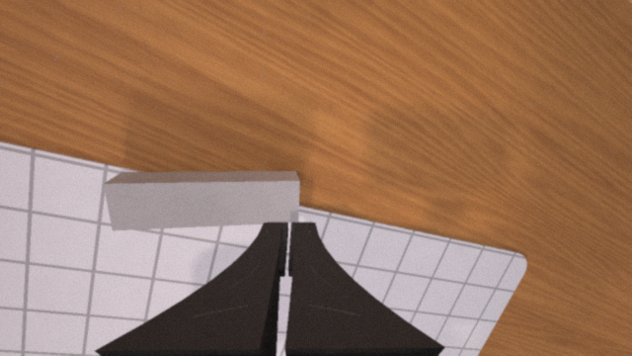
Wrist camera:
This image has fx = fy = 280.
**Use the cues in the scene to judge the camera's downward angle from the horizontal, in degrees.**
69

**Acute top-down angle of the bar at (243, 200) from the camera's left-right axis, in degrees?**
3

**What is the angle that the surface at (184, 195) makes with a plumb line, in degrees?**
90

